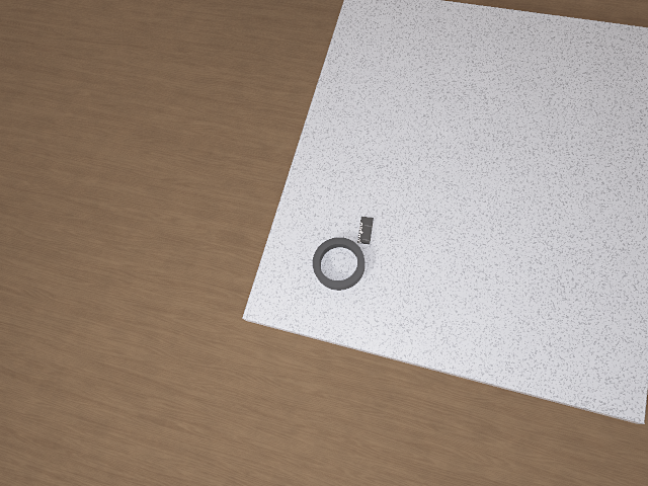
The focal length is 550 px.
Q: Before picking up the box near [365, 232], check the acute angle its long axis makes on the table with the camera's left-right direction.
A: About 81 deg
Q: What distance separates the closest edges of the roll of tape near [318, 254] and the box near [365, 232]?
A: About 0.3 in
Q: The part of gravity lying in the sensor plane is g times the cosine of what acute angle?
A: About 70 deg
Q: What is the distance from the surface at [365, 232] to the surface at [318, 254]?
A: About 4.2 in
